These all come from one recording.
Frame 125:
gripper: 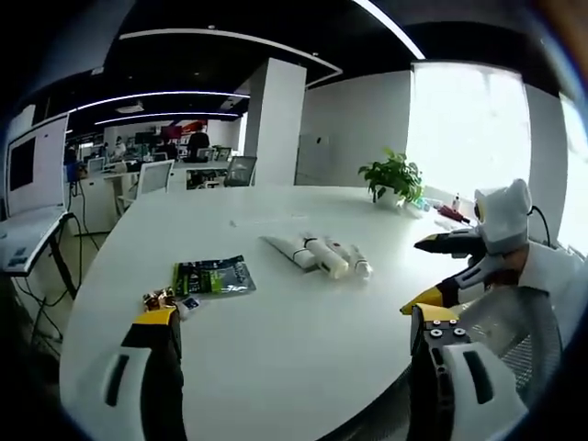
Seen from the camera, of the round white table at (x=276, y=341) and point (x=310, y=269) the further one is point (x=310, y=269).
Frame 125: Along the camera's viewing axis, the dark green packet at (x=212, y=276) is 34.6 cm out.
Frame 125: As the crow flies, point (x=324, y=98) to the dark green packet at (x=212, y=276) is 429.4 cm.
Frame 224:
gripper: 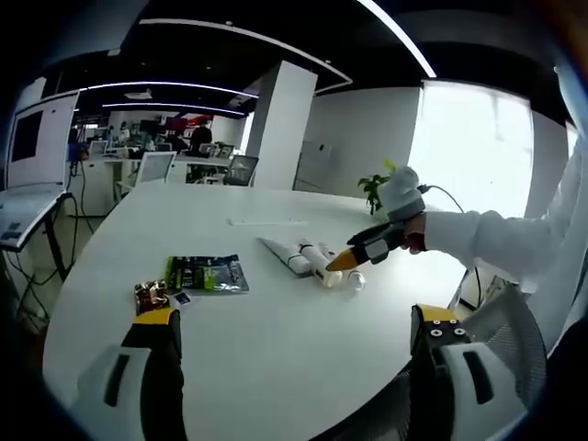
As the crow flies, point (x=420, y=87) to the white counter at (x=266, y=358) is 340.2 cm.
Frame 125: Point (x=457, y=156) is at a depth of 168.9 cm.
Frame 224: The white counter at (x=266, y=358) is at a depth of 20.6 cm.
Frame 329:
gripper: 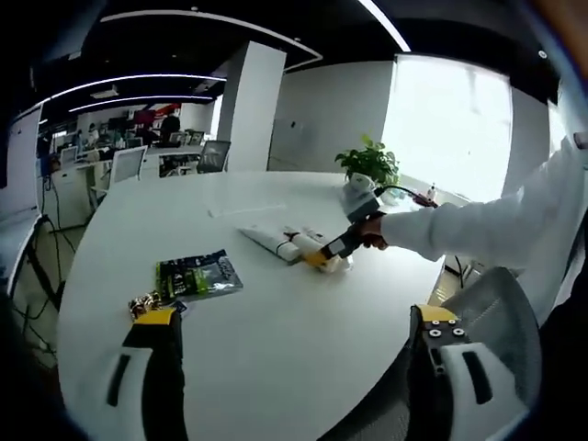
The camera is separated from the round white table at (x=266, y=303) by 29.9 cm.
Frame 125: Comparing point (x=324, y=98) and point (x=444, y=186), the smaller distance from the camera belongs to point (x=444, y=186).
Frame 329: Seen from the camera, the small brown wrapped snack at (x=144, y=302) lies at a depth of 21.9 cm.
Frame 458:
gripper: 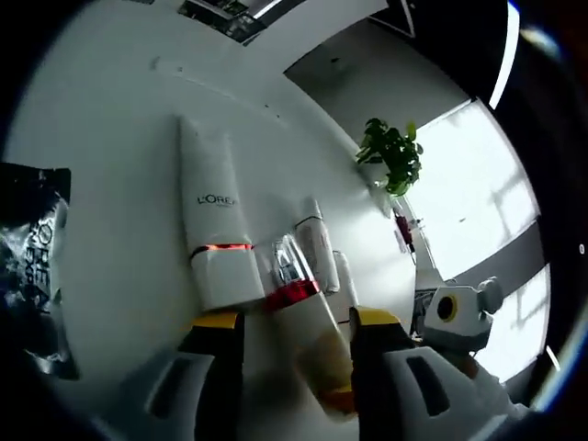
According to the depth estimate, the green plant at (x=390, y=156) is 74.7 cm from the camera.
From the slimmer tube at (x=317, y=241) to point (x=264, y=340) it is 11.1 cm.
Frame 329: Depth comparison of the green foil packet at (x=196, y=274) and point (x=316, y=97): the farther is point (x=316, y=97).
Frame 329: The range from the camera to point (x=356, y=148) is 271.7 cm.
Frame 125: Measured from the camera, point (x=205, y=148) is 339.0 cm away.
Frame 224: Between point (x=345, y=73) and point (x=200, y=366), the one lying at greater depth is point (x=345, y=73).
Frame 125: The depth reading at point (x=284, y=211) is 78.0 cm.
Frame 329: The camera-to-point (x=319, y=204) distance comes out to 81.3 cm.
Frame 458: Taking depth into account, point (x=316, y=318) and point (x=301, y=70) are 388.2 cm apart.
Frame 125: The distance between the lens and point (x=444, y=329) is 6.5 cm.
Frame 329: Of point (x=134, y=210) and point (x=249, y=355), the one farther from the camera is point (x=134, y=210).
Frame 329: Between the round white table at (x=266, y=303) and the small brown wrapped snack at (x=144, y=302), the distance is 21.1 cm.
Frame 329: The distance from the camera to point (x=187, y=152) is 215.2 cm.
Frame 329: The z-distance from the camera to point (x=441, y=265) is 48.7 cm.
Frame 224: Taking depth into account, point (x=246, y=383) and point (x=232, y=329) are 9.1 cm apart.
